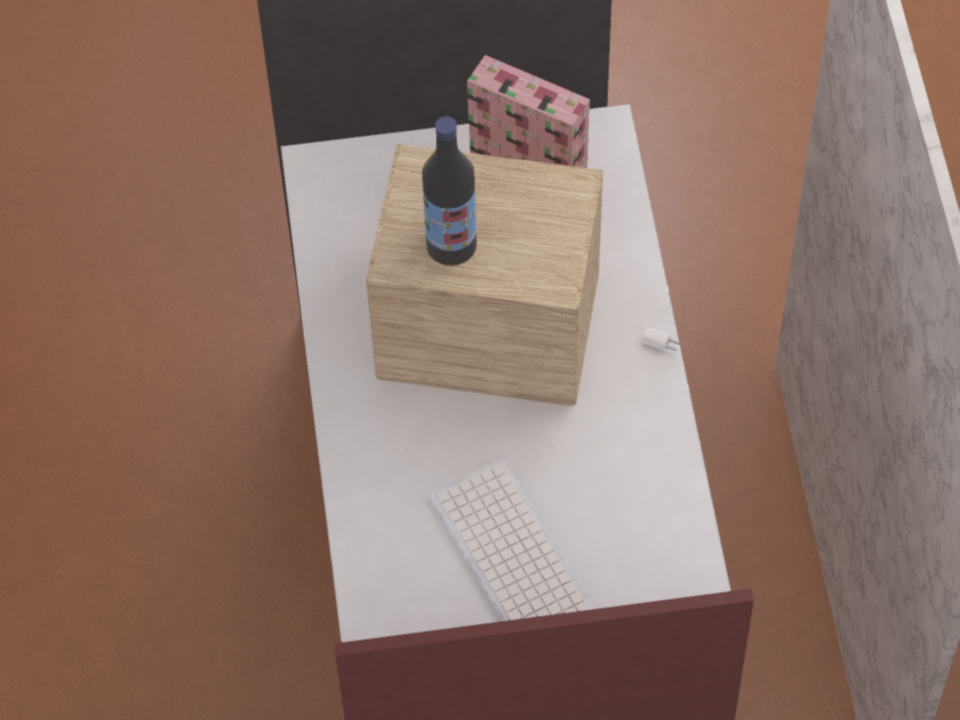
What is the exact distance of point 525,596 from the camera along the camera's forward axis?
3.997 meters

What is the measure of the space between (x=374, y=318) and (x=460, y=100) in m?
0.870

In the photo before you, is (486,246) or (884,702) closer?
(486,246)

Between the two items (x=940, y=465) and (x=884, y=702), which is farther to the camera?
(x=884, y=702)

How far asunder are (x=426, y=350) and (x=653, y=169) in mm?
1566

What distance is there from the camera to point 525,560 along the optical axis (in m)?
4.024

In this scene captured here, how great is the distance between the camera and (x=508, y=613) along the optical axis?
3.979 metres

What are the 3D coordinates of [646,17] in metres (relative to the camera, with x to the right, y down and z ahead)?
(0.359, -0.739, 5.772)

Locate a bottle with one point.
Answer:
(449, 199)

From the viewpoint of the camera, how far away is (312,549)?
5.117 meters

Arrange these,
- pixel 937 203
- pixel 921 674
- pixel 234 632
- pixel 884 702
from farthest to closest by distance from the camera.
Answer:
pixel 234 632 → pixel 884 702 → pixel 921 674 → pixel 937 203

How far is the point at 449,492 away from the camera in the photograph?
409.0 cm

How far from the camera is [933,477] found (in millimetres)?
4021

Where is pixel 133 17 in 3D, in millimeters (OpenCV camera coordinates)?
(-751, -742, 5796)

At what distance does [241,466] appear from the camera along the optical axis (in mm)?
5214

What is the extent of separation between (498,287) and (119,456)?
1.496m

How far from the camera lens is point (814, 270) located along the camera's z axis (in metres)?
4.770

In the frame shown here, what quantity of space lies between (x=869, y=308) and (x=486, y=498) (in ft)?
2.405
